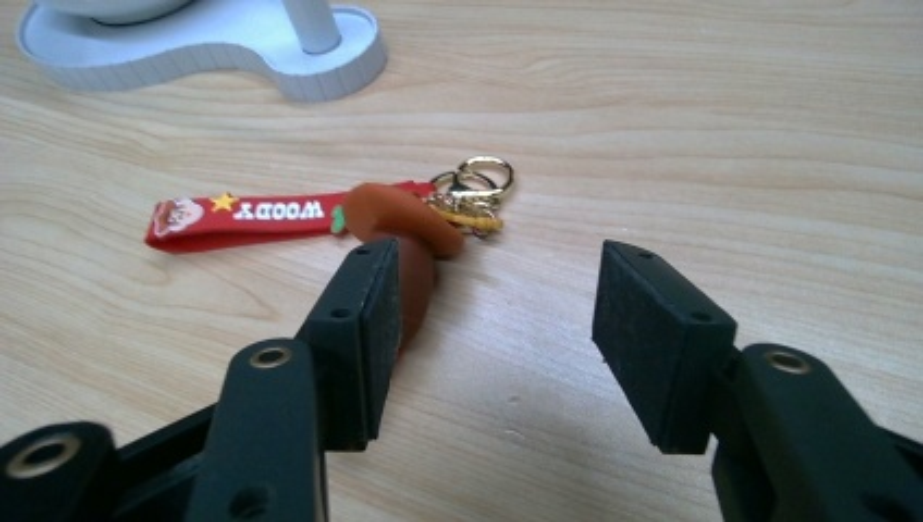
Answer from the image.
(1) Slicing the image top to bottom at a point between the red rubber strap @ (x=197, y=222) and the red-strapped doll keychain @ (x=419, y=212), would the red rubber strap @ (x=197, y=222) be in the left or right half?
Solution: left
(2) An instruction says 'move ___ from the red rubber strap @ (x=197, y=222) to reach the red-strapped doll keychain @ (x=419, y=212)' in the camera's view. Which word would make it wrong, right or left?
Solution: left
